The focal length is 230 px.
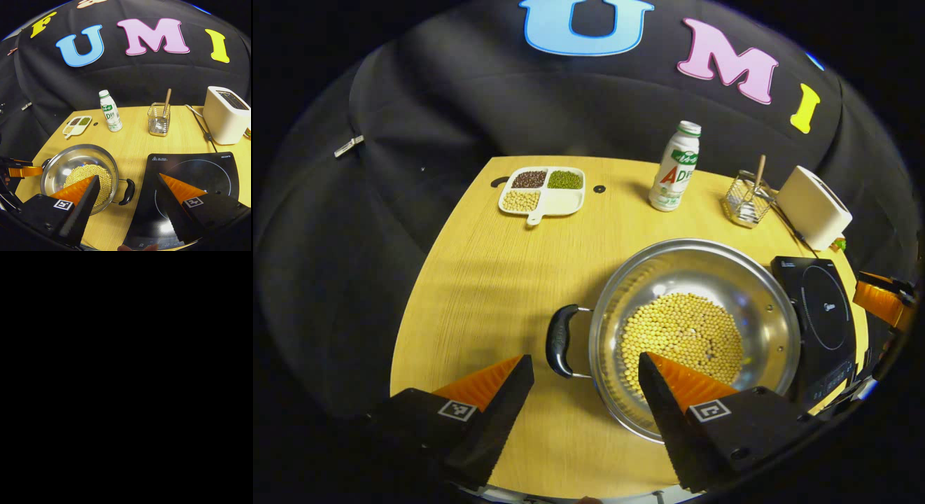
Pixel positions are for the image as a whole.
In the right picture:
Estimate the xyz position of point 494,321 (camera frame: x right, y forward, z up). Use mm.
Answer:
(-122, 258, -101)

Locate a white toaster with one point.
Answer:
(813,207)

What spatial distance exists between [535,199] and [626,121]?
38.2 centimetres

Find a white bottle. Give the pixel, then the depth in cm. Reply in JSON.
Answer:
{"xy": [675, 169], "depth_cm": 34.3}

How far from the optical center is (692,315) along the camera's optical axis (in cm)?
28.0

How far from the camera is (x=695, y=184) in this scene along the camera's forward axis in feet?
1.693

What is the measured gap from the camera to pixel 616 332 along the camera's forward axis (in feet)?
0.857

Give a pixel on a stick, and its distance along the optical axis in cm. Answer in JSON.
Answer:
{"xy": [760, 168], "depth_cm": 37.7}

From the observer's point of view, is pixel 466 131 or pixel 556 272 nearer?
pixel 556 272

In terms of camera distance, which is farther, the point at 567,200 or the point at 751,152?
the point at 751,152

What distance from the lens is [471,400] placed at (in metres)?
0.070

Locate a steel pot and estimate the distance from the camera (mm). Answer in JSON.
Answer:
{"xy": [695, 329], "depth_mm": 265}

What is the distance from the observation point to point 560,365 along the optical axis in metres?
0.180

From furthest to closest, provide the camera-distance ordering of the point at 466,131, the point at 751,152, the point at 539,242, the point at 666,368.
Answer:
the point at 751,152, the point at 466,131, the point at 539,242, the point at 666,368

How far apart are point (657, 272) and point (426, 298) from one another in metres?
0.337

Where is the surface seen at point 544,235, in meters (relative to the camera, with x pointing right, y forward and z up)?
(-0.073, 0.363, 0.032)

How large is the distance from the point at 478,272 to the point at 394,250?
472 millimetres

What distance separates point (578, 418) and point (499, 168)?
602 mm

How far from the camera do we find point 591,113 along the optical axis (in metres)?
0.489

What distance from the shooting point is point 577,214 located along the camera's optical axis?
401mm

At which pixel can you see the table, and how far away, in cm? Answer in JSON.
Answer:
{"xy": [485, 279], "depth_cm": 29.8}

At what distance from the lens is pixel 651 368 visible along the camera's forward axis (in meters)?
0.115
